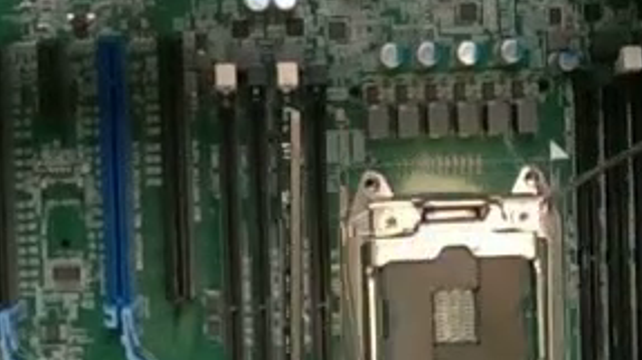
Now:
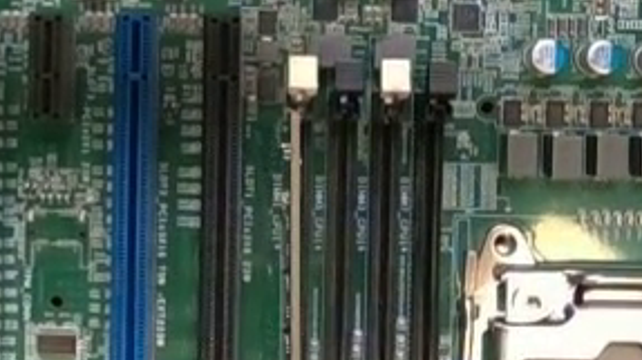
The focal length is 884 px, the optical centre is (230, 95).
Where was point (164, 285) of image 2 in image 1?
[140, 226]
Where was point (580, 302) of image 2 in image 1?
[424, 220]
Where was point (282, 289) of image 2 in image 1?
[222, 224]
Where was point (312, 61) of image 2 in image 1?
[231, 67]
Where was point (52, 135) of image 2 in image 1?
[56, 127]
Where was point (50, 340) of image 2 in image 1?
[62, 271]
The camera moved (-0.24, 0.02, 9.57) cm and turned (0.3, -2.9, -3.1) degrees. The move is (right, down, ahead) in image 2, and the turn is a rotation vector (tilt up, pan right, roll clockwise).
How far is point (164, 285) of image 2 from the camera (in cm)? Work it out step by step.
In image 1: (140, 226)
Lens distortion: small
Corrected for the turn = (140, 226) rotated by (-0.3, 2.9, 3.1) degrees = (178, 226)
Shift in y = 226 − 285 = -59 px
Pixels from centre = 226 − 95 = 131 px
Depth = (focal length × move down − pixels from centre × move ahead) ÷ shift = (884 × 0.02 − 131 × 9.57) ÷ (-59) = (17.68 − 1253.67) ÷ (-59) = -1235.99 ÷ (-59) = 20.9 cm
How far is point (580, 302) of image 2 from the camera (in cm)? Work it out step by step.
In image 1: (424, 220)
Lens distortion: small
Corrected for the turn = (424, 220) rotated by (-0.3, 2.9, 3.1) degrees = (464, 238)
Shift in x = 464 − 580 = -116 px
Pixels from centre = 464 − 230 = 234 px
Depth = (focal length × move right − pixels from centre × move ahead) ÷ shift = (884 × (-0.24) − 234 × 9.57) ÷ (-116) = (-212.16 − 2239.38) ÷ (-116) = -2451.54 ÷ (-116) = 21.1 cm
